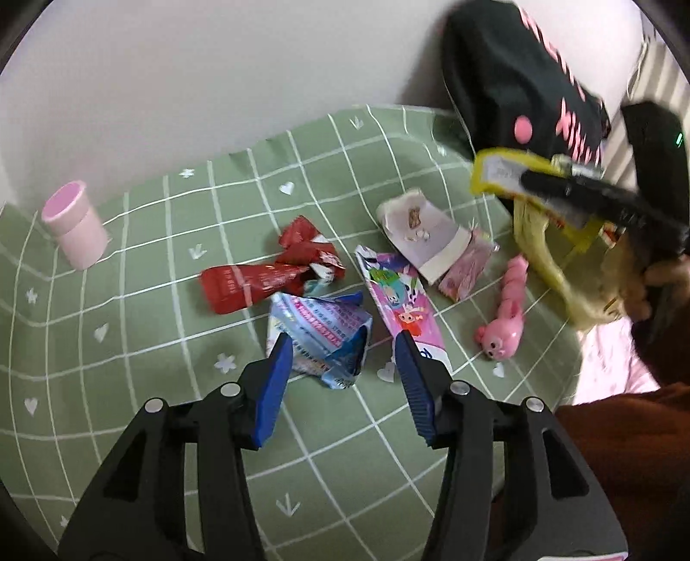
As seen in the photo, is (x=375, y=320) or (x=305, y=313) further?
(x=375, y=320)

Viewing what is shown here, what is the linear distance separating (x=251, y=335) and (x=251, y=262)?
0.067 meters

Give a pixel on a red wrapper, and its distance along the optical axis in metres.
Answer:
[267,272], 0.179 metres

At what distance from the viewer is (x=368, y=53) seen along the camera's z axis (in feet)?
0.718

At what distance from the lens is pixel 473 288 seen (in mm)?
248

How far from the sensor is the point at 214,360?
16.3cm

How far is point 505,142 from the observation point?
0.269 meters

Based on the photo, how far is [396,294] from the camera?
20.3 centimetres

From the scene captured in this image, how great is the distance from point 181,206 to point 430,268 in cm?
25.2

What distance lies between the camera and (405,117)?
0.910 feet

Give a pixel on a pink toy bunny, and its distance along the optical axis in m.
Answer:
(504,319), 0.193 m

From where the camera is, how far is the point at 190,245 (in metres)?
0.212

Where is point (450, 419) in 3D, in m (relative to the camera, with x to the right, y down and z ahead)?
(0.033, 0.043, 0.068)

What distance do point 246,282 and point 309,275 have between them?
4.8 centimetres

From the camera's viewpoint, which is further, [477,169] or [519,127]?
[519,127]

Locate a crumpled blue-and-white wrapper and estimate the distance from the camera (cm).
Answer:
[318,319], 17.7 cm

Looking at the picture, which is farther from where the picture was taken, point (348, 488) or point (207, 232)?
point (207, 232)

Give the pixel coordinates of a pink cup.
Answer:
(75,224)

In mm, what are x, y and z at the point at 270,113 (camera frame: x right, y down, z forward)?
(-78, -179, 237)

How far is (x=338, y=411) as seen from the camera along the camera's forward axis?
0.162 meters

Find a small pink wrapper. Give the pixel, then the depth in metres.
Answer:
(469, 263), 0.248 metres

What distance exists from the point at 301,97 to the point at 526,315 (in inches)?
13.57

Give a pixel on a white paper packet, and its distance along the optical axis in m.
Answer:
(422,233), 0.244 m
